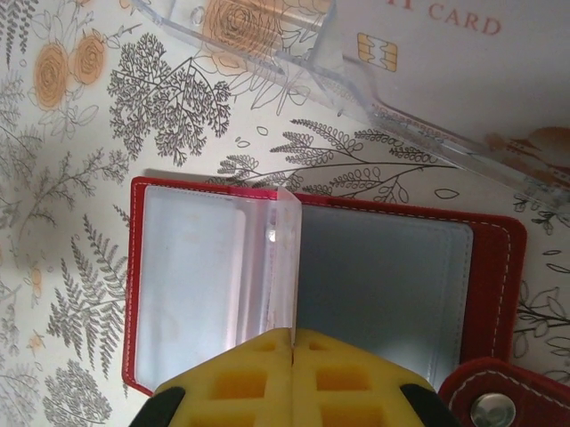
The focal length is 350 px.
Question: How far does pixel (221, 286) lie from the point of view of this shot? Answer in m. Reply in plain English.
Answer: Pixel (221, 286) appears at a camera distance of 0.141 m.

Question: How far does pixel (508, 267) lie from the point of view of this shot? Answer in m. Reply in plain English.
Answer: Pixel (508, 267) appears at a camera distance of 0.094 m.

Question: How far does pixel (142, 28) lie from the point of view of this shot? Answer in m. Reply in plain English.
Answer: Pixel (142, 28) appears at a camera distance of 0.169 m.

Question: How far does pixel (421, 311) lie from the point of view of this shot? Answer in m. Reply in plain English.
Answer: Pixel (421, 311) appears at a camera distance of 0.104 m.

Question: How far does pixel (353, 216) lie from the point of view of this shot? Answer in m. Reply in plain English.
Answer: Pixel (353, 216) appears at a camera distance of 0.115 m.

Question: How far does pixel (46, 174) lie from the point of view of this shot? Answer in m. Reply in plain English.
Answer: Pixel (46, 174) appears at a camera distance of 0.218 m.

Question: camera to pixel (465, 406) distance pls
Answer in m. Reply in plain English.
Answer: Along the camera's viewing axis, pixel (465, 406) is 0.086 m out.

